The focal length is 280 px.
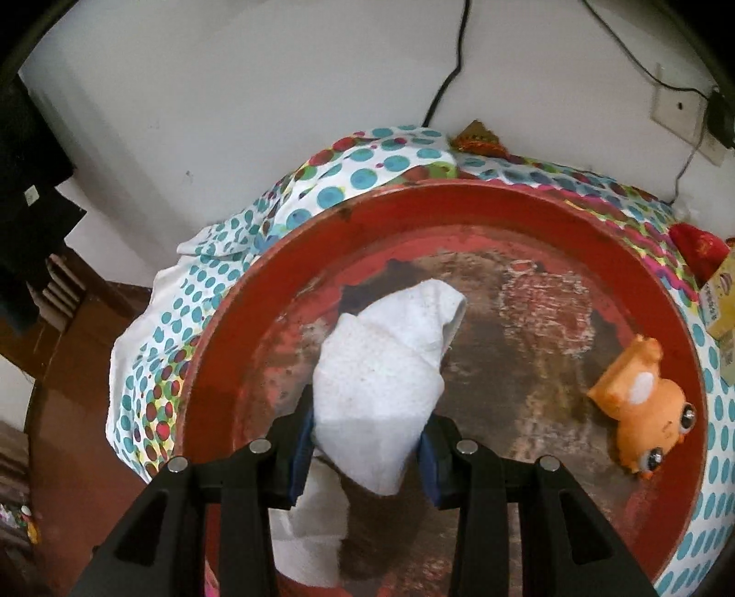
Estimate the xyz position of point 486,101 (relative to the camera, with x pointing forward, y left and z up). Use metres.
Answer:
(0.225, -0.138, 0.241)

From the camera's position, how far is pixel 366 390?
0.302ft

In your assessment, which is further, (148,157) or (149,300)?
(149,300)

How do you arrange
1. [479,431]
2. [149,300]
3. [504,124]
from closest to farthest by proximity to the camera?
[479,431]
[504,124]
[149,300]

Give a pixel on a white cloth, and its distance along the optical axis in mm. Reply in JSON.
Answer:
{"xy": [386, 367], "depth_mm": 94}

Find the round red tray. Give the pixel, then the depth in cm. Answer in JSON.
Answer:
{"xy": [505, 206], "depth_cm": 18.1}

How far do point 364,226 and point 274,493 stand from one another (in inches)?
6.87

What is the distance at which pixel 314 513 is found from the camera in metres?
0.098

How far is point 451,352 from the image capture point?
0.517ft

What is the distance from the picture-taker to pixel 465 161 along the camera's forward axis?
26.0 centimetres

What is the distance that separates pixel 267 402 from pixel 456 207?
0.621ft

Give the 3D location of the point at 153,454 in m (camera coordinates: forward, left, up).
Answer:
(0.263, 0.276, -0.182)

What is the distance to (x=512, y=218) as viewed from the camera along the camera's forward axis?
0.185 meters

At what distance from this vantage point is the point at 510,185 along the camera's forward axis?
17.3cm

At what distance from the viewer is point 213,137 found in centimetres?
34.5

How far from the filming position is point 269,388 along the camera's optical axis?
0.163 metres

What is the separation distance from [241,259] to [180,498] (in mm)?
453

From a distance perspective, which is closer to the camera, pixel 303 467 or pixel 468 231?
pixel 303 467

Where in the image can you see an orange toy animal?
[643, 408]

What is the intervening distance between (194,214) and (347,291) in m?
0.542
